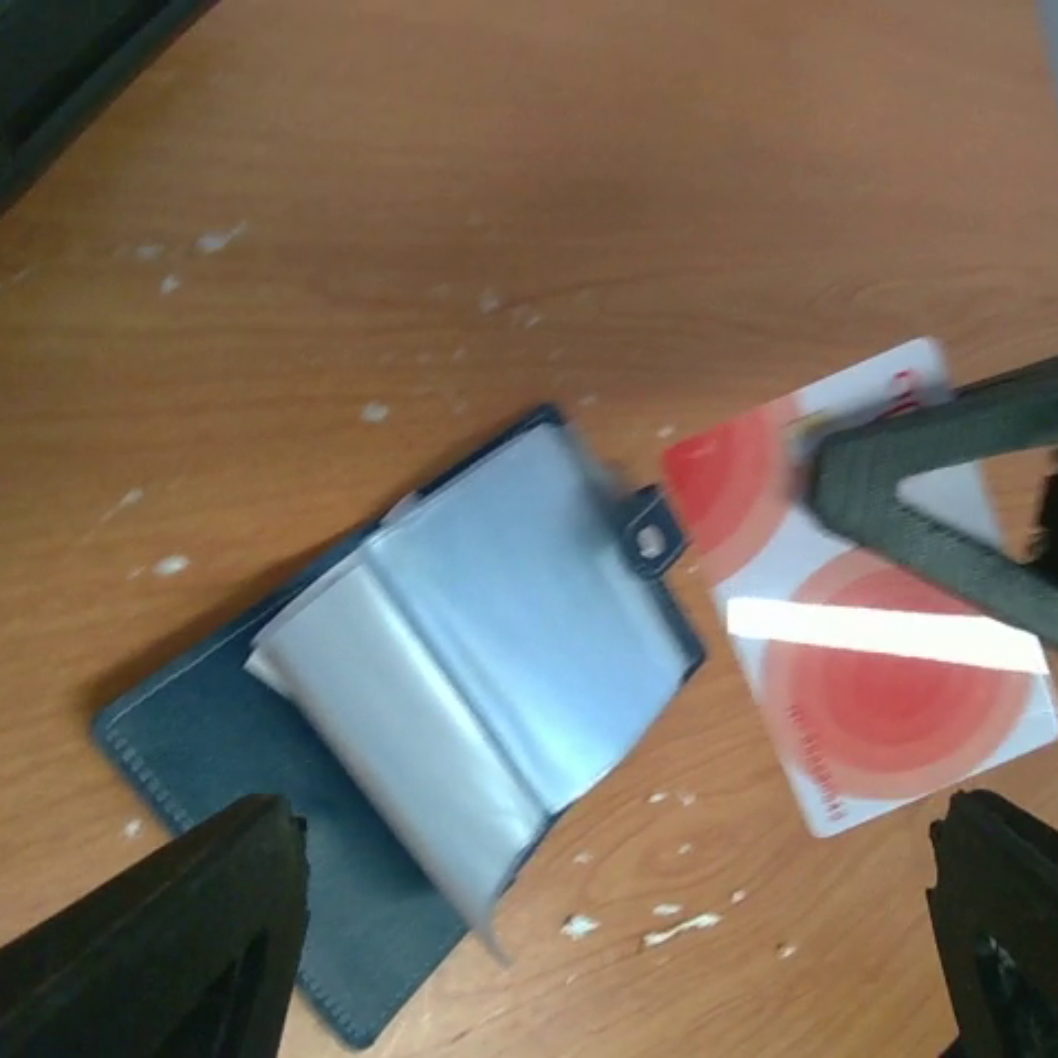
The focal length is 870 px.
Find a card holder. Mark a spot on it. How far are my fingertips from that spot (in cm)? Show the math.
Where the fingertips would meet: at (615, 847), depth: about 9.5 cm
Card holder: at (470, 660), depth: about 24.1 cm
Ahead = object depth - fingertip depth = 24.1 - 9.5 = 14.6 cm
Right of the fingertips: about -3.8 cm
Down from the fingertips: about 0.1 cm
Distance = sqrt(ahead^2 + right^2 + down^2) = sqrt(14.6^2 + (-3.8)^2 + 0.1^2) = 15.1 cm
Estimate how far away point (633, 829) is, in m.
0.277
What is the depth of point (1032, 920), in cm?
7.6
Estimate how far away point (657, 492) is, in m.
0.282
